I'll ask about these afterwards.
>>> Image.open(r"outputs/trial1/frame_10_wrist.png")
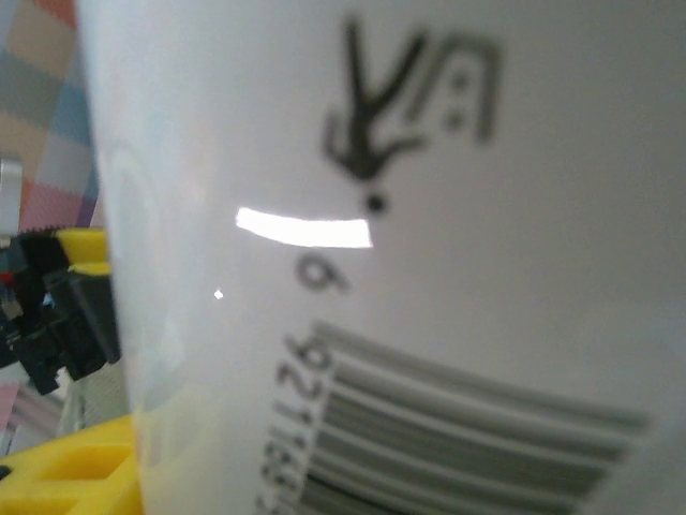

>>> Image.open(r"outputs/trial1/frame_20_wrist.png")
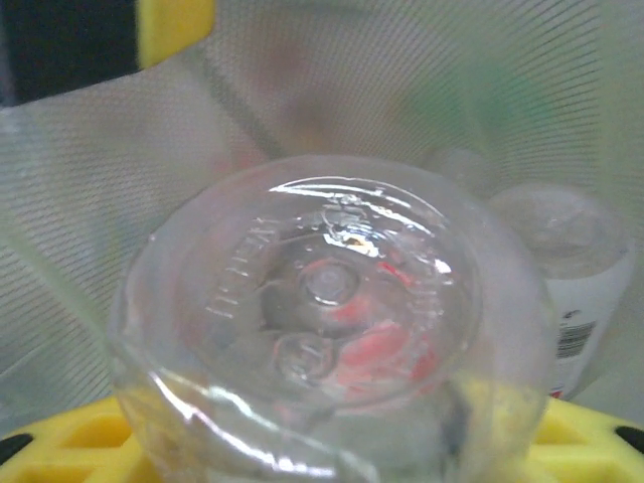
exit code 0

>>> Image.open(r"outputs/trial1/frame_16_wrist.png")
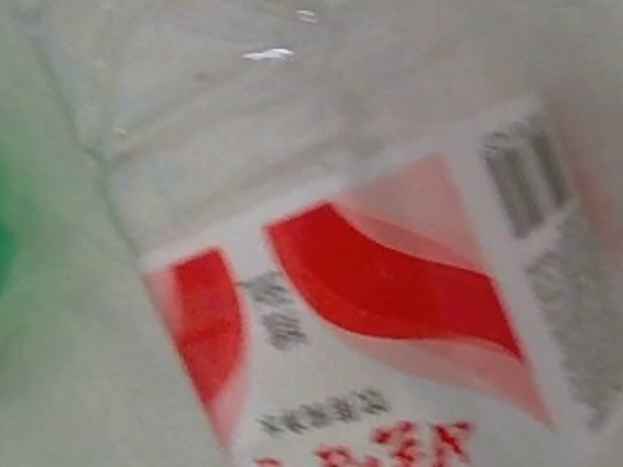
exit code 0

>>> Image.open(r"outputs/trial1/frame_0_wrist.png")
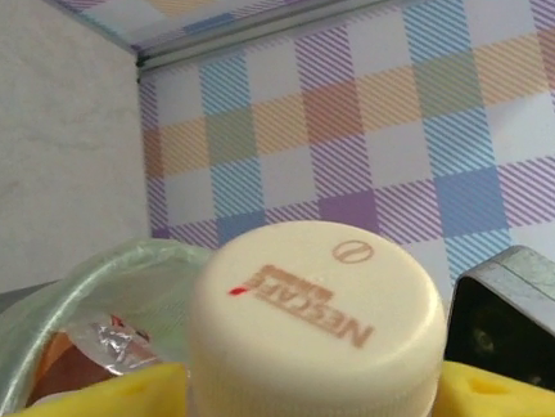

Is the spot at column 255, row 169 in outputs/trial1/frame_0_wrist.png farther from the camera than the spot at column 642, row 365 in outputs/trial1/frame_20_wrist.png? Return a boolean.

True

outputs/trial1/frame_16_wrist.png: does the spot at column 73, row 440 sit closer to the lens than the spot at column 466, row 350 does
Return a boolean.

False

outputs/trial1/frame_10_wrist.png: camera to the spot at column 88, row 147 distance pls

75.8 centimeters.

